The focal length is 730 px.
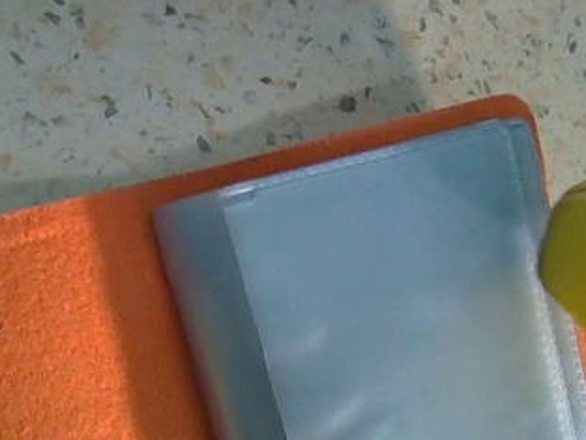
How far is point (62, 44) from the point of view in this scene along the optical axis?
0.116 meters

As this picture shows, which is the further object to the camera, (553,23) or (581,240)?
(553,23)

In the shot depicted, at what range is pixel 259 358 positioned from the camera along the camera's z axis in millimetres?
111

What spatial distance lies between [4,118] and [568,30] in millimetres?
125

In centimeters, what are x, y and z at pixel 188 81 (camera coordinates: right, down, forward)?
(-1.8, -2.3, 12.6)

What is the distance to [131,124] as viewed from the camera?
0.393 ft

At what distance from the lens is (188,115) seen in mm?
125

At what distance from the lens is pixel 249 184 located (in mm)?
113

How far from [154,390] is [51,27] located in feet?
0.195

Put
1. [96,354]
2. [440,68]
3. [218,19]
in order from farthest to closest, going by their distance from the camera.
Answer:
[440,68] > [218,19] > [96,354]

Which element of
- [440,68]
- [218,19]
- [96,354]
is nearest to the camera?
[96,354]

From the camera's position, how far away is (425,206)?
123 millimetres

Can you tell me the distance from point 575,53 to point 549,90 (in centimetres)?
1.3

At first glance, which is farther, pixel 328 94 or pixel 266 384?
pixel 328 94

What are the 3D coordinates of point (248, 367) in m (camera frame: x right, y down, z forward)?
(-0.007, 0.023, 0.111)

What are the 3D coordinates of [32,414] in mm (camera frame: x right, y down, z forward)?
(-39, 29, 103)

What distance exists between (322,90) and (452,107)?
0.027 metres

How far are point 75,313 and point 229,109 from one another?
45 millimetres

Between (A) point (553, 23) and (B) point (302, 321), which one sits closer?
(B) point (302, 321)

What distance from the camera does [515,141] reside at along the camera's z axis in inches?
5.16

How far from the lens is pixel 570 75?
172 mm

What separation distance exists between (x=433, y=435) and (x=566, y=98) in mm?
88

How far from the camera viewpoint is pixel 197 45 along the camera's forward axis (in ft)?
0.417
